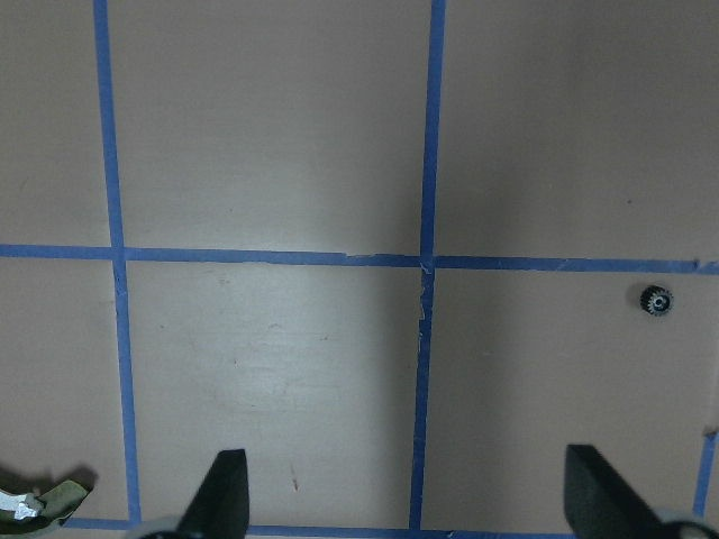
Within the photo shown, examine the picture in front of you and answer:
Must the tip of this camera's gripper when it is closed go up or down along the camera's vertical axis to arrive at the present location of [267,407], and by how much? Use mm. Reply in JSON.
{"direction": "down", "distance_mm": 55}

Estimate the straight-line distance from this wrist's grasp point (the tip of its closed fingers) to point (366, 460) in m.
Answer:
0.29

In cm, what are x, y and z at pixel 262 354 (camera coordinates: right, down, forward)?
(-8.2, 6.9, 41.7)

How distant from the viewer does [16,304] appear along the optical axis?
41.1 centimetres

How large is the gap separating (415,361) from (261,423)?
0.452ft

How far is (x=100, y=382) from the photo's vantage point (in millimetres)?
423

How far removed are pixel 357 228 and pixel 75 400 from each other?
0.27 metres

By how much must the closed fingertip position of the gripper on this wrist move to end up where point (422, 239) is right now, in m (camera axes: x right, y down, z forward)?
(0.033, -0.081, 0.238)

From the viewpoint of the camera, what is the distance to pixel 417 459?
1.426 ft

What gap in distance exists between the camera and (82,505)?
1.464 ft

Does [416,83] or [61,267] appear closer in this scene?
[416,83]

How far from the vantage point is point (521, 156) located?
38.5cm

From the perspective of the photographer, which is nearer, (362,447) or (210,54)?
(210,54)

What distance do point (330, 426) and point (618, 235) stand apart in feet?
0.90

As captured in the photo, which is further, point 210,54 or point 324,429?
point 324,429

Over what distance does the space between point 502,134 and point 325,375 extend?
0.761 ft

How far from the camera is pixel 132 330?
0.41 meters

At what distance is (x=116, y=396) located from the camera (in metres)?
0.43

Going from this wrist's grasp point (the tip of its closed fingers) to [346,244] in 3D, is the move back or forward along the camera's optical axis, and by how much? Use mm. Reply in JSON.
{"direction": "forward", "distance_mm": 239}

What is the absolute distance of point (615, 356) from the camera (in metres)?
0.42

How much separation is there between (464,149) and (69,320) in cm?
33.6

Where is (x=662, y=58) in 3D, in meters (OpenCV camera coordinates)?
(0.214, -0.150, 0.371)

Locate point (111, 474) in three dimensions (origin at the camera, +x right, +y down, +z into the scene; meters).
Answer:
(-0.214, 0.175, 0.440)

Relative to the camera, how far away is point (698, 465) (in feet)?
1.43

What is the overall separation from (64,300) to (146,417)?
0.12 meters
